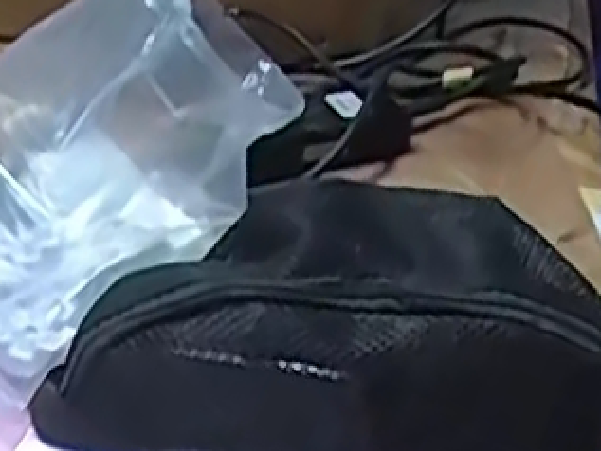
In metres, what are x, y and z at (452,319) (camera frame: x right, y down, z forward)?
(0.064, 0.040, 0.486)

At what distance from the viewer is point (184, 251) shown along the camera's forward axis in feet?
2.07

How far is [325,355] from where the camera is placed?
19.31 inches

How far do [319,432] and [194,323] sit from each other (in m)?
0.07

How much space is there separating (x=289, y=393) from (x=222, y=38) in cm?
29.1

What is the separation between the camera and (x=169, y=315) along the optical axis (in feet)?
1.64

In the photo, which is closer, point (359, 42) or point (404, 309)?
point (404, 309)

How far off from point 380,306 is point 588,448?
0.357 feet

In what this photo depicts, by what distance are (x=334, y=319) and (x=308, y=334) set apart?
0.043ft

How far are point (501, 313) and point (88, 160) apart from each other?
0.932 feet

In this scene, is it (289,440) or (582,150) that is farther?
(582,150)

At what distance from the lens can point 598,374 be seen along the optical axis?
48.3cm

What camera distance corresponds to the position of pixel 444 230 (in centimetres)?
56.3

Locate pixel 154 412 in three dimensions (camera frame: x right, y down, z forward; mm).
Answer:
(-64, 83, 514)

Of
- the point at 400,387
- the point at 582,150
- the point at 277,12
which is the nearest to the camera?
the point at 400,387

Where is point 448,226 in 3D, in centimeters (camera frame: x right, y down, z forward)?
(7.3, 0.0, 56.5)

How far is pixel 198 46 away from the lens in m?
0.56

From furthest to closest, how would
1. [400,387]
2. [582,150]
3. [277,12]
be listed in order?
[277,12] > [582,150] > [400,387]

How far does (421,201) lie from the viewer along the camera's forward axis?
23.08 inches

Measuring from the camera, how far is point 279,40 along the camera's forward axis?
3.023 ft

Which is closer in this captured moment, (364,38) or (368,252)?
(368,252)

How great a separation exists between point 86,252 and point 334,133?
0.696ft

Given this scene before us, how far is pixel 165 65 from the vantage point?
574mm
